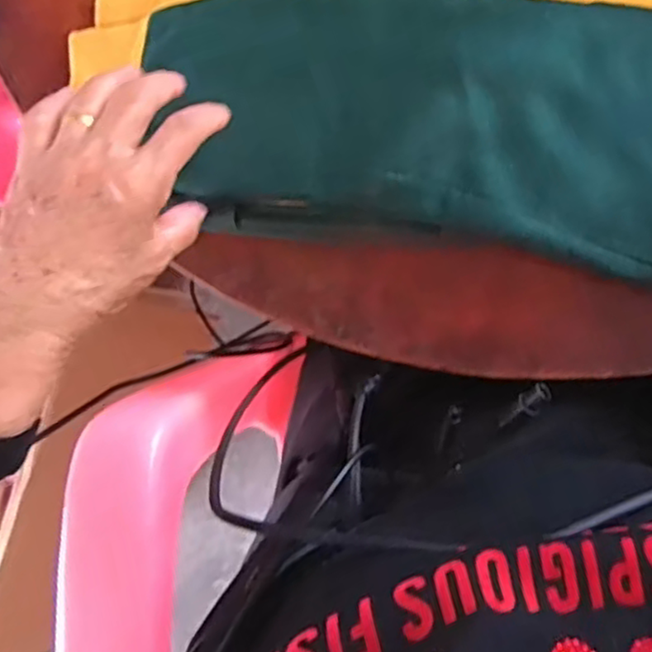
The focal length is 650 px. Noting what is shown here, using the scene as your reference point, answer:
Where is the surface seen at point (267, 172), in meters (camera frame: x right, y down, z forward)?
(-0.031, -0.095, 0.377)

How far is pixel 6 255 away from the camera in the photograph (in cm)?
31.7

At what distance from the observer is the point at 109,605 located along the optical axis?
14.77 inches

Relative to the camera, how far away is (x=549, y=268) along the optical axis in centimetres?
35.7

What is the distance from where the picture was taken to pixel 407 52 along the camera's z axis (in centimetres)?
35.9

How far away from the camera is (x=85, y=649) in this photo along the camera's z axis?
1.237 ft

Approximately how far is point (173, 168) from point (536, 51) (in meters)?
0.217

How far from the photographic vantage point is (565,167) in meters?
0.352

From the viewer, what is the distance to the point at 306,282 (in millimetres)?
389

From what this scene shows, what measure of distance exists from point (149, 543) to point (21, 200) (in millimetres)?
180

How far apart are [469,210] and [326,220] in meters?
0.084

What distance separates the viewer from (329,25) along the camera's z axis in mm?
371

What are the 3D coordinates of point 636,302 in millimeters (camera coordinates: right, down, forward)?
(178, -16, 350)

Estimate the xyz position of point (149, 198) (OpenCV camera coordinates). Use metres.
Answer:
(-0.081, -0.066, 0.323)

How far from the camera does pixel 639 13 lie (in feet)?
1.101

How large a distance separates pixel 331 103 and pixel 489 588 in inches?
10.36
